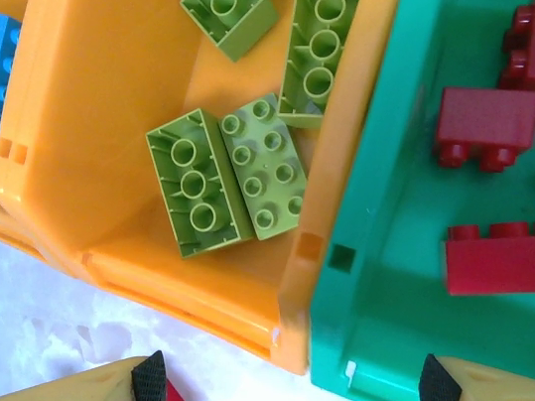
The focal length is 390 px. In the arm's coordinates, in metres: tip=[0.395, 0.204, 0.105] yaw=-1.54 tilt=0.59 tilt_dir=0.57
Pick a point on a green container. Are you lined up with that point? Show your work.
Green container: at (384, 313)
Going straight down, the gripper lands at: (319, 348)
Gap right in the picture ≈ 0.014 m
Gap up in the picture ≈ 0.002 m
Picture right, in the arm's axes = (cos(yaw), sin(yaw)) = (cos(-1.54), sin(-1.54)) = (0.031, -1.000)
Picture up, in the arm's axes = (-sin(yaw), cos(yaw)) = (1.000, 0.031)
Move = gap right × picture right + gap up × picture up = 0.014 × (0.031, -1.000) + 0.002 × (1.000, 0.031) = (0.002, -0.014) m
Target = tip + move = (0.395, 0.204) + (0.002, -0.014) = (0.397, 0.190) m
Distance to move = √(0.002² + (-0.014)²) = 0.014 m
Lined up (within 0.02 m)? 0.014 < 0.02, so yes
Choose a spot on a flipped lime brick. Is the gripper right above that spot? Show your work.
Flipped lime brick: at (200, 187)
Going straight down, the gripper lands at: (319, 348)
Gap right in the picture ≈ -0.068 m
Gap up in the picture ≈ 0.059 m
Picture right, in the arm's axes = (cos(yaw), sin(yaw)) = (cos(-1.54), sin(-1.54)) = (0.031, -1.000)
Picture up, in the arm's axes = (-sin(yaw), cos(yaw)) = (1.000, 0.031)
Move = gap right × picture right + gap up × picture up = -0.068 × (0.031, -1.000) + 0.059 × (1.000, 0.031) = (0.057, 0.070) m
Target = tip + move = (0.395, 0.204) + (0.057, 0.070) = (0.452, 0.274) m
Distance to move = √(0.057² + 0.070²) = 0.090 m
Lined up (within 0.02 m)? 0.090 ≥ 0.02, so no
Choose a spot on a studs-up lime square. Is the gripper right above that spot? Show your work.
Studs-up lime square: at (267, 167)
Going straight down, the gripper lands at: (319, 348)
Gap right in the picture ≈ -0.037 m
Gap up in the picture ≈ 0.068 m
Picture right, in the arm's axes = (cos(yaw), sin(yaw)) = (cos(-1.54), sin(-1.54)) = (0.031, -1.000)
Picture up, in the arm's axes = (-sin(yaw), cos(yaw)) = (1.000, 0.031)
Move = gap right × picture right + gap up × picture up = -0.037 × (0.031, -1.000) + 0.068 × (1.000, 0.031) = (0.067, 0.039) m
Target = tip + move = (0.395, 0.204) + (0.067, 0.039) = (0.462, 0.243) m
Distance to move = √(0.067² + 0.039²) = 0.078 m
Lined up (within 0.02 m)? 0.078 ≥ 0.02, so no
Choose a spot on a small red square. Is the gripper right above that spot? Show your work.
Small red square: at (485, 124)
Going straight down, the gripper lands at: (319, 348)
Gap right in the picture ≈ 0.052 m
Gap up in the picture ≈ 0.072 m
Picture right, in the arm's axes = (cos(yaw), sin(yaw)) = (cos(-1.54), sin(-1.54)) = (0.031, -1.000)
Picture up, in the arm's axes = (-sin(yaw), cos(yaw)) = (1.000, 0.031)
Move = gap right × picture right + gap up × picture up = 0.052 × (0.031, -1.000) + 0.072 × (1.000, 0.031) = (0.074, -0.050) m
Target = tip + move = (0.395, 0.204) + (0.074, -0.050) = (0.469, 0.154) m
Distance to move = √(0.074² + (-0.050)²) = 0.089 m
Lined up (within 0.02 m)? 0.089 ≥ 0.02, so no
